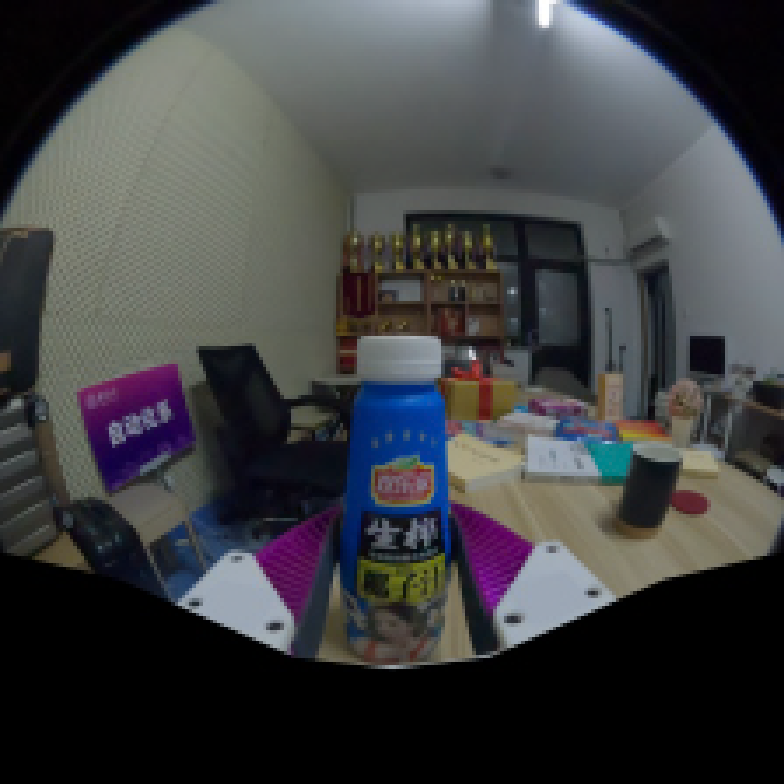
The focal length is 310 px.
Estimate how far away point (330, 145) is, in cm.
218.1
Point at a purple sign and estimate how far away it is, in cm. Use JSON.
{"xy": [134, 421], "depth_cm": 87.7}
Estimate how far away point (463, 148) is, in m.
2.26
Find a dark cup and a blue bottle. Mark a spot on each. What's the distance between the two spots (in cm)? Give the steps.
Dark cup: pixel (645, 467), depth ≈ 24.3 cm
Blue bottle: pixel (397, 547), depth ≈ 10.4 cm
Offset across the image ≈ 28.2 cm
Depth offset = 24.3 - 10.4 = 13.9 cm
Straight-line distance = √(offset across the image² + depth offset²) = √(28.2² + 13.9²) = 31.4 cm
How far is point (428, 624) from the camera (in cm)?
10.5
